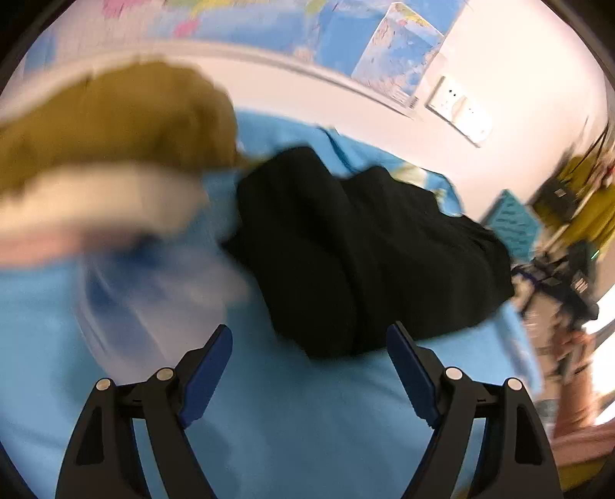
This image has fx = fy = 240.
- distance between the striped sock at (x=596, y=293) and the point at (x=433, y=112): not in this picture
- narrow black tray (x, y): not in frame
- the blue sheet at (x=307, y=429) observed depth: 135 mm
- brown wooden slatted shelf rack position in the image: not in the image
